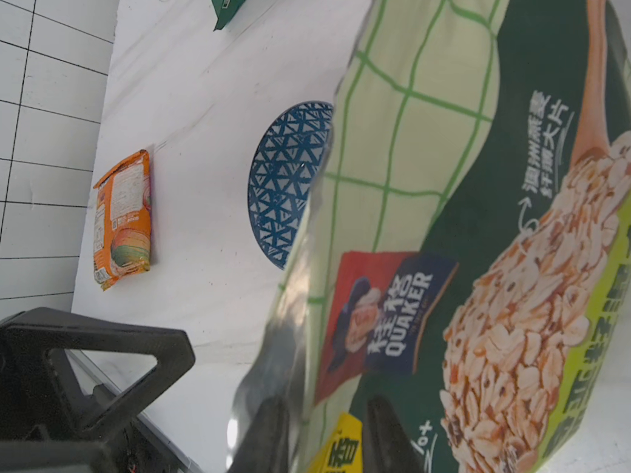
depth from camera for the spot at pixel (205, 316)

453 mm

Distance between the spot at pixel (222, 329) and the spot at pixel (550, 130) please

371 mm

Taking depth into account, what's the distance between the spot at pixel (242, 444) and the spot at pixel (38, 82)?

715 mm

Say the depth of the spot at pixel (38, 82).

611 mm

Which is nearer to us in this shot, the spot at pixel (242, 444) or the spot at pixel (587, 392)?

The spot at pixel (242, 444)

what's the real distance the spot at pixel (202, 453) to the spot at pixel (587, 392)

373 mm

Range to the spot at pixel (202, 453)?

443 mm

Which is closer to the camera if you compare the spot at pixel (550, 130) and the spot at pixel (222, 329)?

The spot at pixel (550, 130)

